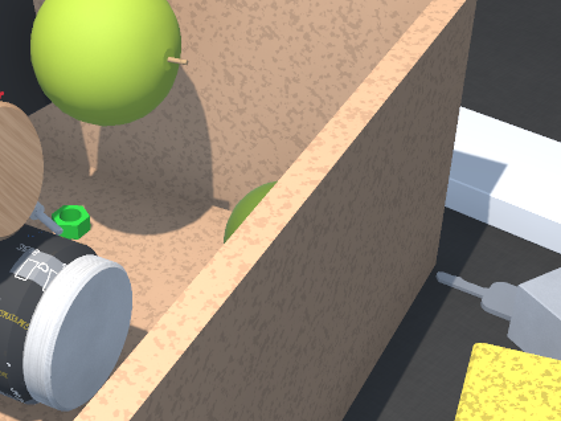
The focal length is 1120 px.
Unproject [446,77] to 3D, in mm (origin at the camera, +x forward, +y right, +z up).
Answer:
(532, 77, 62)

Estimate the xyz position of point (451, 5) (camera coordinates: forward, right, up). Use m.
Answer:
(0.518, 0.078, 0.093)

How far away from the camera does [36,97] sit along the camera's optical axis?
0.570 metres

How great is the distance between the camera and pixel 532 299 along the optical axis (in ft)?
1.849

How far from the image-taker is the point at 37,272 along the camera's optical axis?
1.619 feet

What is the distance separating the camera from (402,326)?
0.595 meters

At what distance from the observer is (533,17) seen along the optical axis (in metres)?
0.890

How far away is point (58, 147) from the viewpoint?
703 mm

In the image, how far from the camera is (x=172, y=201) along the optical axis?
2.207 ft

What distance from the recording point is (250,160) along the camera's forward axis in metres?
0.640

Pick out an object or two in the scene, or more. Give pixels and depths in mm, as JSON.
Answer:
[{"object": "nut", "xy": [72, 221], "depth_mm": 636}, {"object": "jar", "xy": [16, 310], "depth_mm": 486}]
